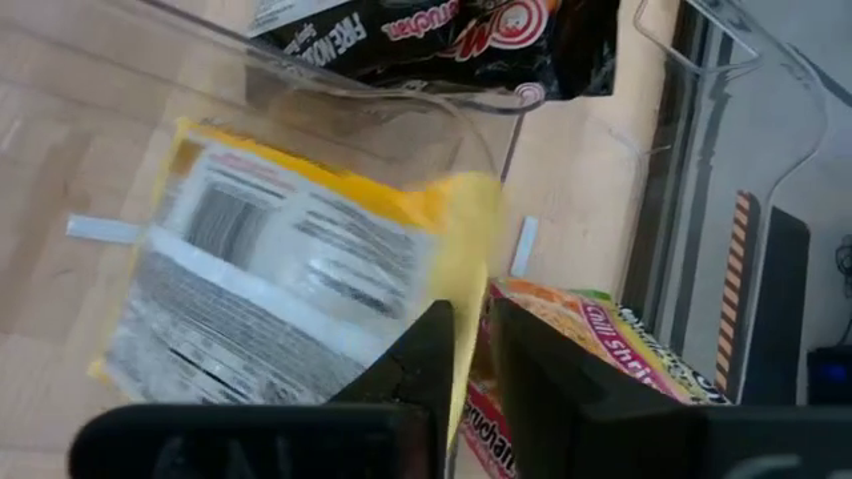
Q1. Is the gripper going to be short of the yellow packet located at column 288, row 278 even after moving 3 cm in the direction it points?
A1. No.

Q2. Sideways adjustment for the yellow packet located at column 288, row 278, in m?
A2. Close to 0.052 m left.

